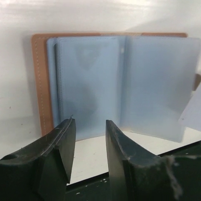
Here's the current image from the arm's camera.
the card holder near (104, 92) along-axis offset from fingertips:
1.4 inches
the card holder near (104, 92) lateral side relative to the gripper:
right
